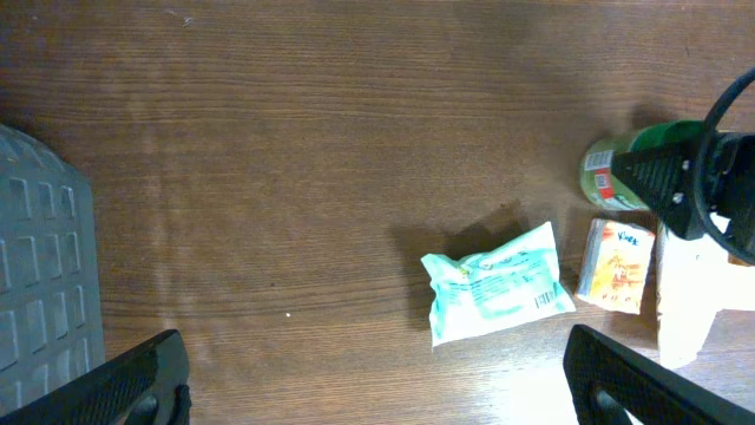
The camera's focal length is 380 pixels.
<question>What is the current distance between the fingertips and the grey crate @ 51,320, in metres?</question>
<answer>0.243 metres</answer>
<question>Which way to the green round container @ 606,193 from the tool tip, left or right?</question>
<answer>Right</answer>
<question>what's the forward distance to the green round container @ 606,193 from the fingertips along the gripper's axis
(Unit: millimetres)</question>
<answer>230 millimetres</answer>
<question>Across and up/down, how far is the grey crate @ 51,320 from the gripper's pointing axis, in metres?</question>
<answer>0.199 metres left and 0.088 metres down</answer>
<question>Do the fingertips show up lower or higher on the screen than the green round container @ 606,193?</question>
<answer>Lower</answer>
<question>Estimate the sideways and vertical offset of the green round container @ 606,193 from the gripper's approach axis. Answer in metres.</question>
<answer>0.196 metres right and 0.056 metres down</answer>
